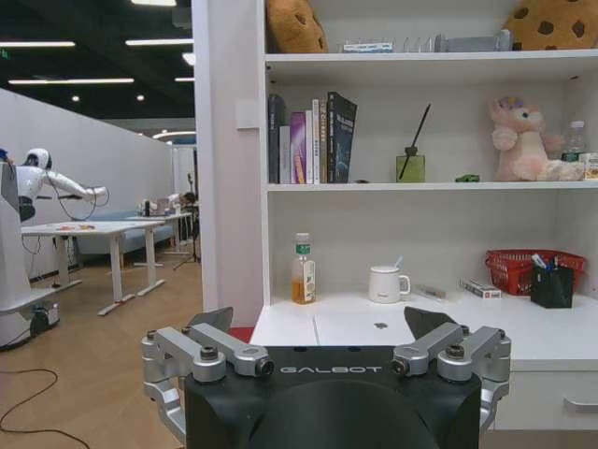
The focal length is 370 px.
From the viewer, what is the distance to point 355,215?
4.153 ft

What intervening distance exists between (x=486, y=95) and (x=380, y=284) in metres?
0.727

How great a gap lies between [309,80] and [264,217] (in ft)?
1.531

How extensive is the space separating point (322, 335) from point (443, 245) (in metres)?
0.655

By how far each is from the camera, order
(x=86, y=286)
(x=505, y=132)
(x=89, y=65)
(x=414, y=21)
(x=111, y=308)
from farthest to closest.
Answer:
1. (x=89, y=65)
2. (x=86, y=286)
3. (x=111, y=308)
4. (x=414, y=21)
5. (x=505, y=132)

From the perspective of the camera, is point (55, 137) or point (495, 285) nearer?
point (495, 285)

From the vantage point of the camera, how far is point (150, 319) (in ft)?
10.219

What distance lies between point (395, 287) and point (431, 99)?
25.02 inches

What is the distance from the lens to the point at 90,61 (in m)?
4.432

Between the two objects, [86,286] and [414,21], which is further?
[86,286]

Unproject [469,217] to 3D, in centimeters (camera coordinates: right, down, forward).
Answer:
(57.9, -4.4, 125.9)

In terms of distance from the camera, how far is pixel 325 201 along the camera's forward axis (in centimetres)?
126.2

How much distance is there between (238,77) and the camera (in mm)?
1228

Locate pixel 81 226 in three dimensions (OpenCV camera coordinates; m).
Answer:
(-2.128, -0.034, 3.565)

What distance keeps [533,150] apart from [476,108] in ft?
0.781

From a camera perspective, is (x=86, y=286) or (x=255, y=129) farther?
(x=86, y=286)

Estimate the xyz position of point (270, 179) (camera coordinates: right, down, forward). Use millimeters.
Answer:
(-88, -149, 1076)

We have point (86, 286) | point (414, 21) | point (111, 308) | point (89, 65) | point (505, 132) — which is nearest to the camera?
point (505, 132)

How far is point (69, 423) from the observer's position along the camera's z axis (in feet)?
5.765

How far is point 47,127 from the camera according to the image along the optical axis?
14.650 feet

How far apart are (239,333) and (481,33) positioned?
127.8 cm

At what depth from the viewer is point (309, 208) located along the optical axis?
1266 millimetres

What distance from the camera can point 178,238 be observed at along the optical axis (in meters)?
6.656
